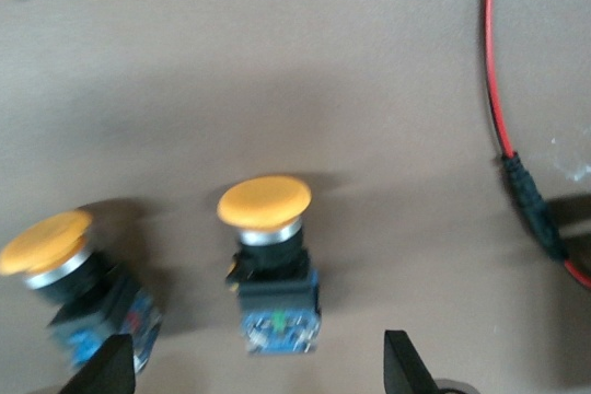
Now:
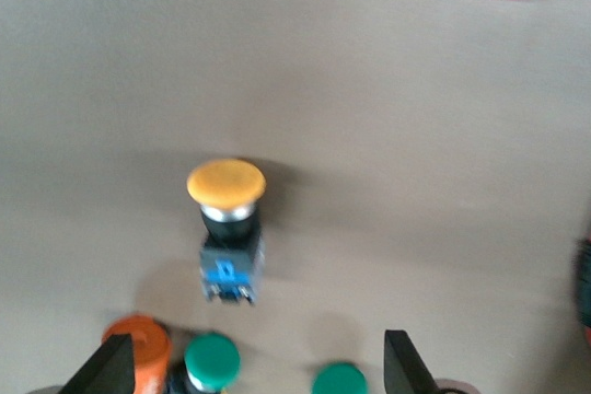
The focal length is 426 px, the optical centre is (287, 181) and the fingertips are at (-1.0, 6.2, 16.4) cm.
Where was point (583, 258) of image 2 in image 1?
[510, 179]
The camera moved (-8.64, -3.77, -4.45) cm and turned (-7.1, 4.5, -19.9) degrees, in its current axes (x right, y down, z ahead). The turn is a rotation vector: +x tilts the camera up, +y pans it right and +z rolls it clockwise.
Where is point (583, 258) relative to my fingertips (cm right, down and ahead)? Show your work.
In image 1: (510, 179)
Lens distortion: small
Corrected for the turn = (510, 179) rotated by (7.1, -4.5, 19.9) degrees = (466, 196)
Shift in x = 466 - 583 = -117 px
Pixels from centre = 466 - 287 = 179 px
Depth = (focal length * move right - pixels from centre * move ahead) / shift = (426 * (-8.64) - 179 * (-4.45)) / (-117) = (-3680.64 - (-796.55)) / (-117) = -2884.09 / (-117) = 24.7 cm
Right of the camera ~ 17.4 cm
Down from the camera ~ 4.6 cm
From the fingertips = (right, down, depth) - fingertips = (17.4, 4.6, 24.7) - (-1.0, 6.2, 16.4) = (18.4, -1.6, 8.3) cm
Between the fingers? no
